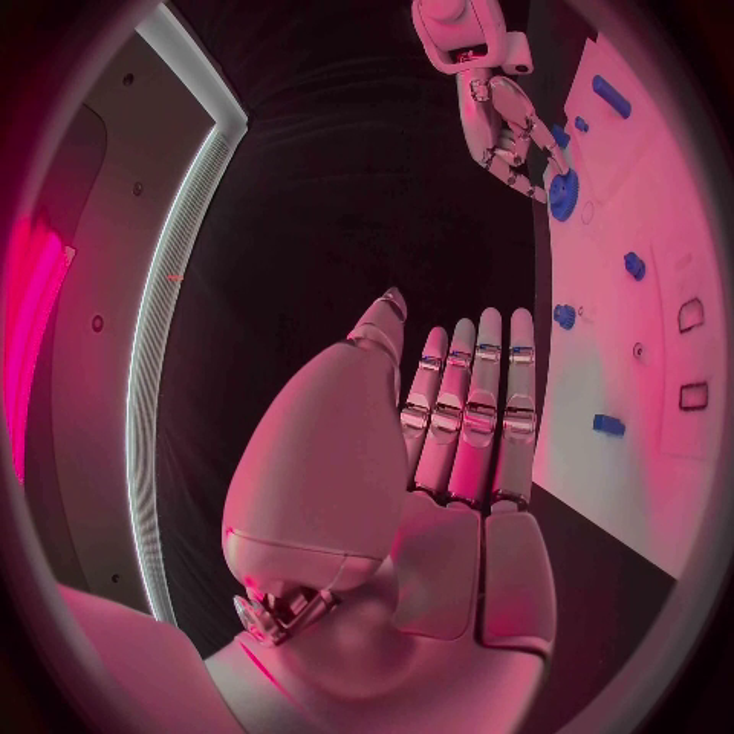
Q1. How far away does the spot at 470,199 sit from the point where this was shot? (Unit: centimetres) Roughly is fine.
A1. 56 cm

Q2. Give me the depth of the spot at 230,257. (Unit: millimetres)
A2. 830 mm

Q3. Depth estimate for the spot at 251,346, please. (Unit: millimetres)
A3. 715 mm

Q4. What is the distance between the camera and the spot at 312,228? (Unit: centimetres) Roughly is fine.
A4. 70 cm

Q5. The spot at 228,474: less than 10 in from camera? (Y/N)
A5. N

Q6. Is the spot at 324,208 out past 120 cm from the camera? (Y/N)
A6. N

